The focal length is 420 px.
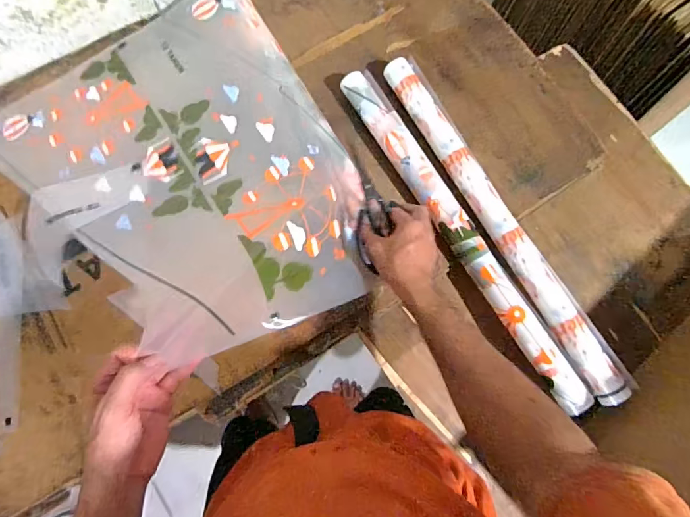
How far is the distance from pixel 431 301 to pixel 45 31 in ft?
2.433

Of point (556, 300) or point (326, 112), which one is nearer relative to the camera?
point (556, 300)

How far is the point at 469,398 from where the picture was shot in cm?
44.3

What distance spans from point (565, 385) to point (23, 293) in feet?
2.583

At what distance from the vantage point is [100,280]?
0.635m

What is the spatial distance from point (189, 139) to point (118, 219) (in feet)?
0.508

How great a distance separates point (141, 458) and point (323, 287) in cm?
25.9

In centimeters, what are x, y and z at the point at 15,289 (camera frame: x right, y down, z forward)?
(-48.7, 4.6, 62.5)

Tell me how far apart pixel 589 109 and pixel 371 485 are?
690mm

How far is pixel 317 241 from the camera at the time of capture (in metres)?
0.536

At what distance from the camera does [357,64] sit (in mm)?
746

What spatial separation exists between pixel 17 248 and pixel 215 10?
1.592 feet

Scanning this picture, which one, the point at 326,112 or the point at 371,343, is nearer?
the point at 371,343

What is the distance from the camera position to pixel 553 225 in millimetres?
678

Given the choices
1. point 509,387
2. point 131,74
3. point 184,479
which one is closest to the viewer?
point 509,387

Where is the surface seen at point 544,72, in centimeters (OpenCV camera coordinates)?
(34.3, -32.0, 72.9)

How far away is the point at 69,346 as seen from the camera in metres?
0.616

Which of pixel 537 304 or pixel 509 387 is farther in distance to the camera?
pixel 537 304

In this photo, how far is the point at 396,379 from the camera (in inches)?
24.95

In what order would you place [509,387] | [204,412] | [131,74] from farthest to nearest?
1. [131,74]
2. [204,412]
3. [509,387]

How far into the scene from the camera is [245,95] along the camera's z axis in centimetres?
62.6

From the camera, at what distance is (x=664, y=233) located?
2.269 feet

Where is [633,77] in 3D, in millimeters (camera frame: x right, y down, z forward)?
(582, -366, 856)
